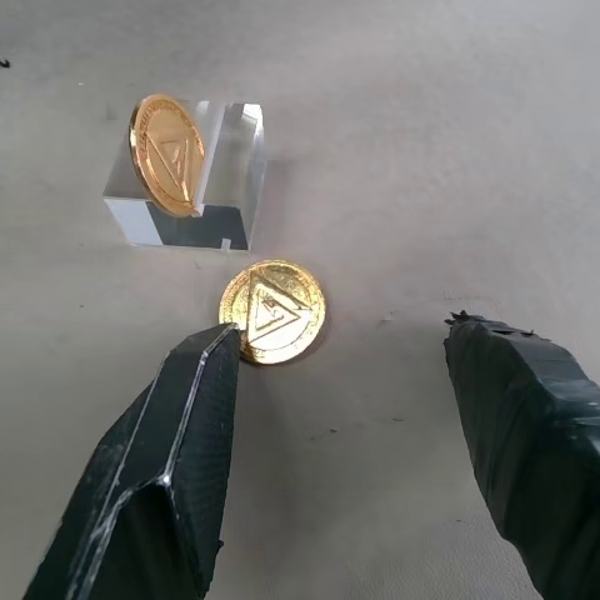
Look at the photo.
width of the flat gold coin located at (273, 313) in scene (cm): 1.9
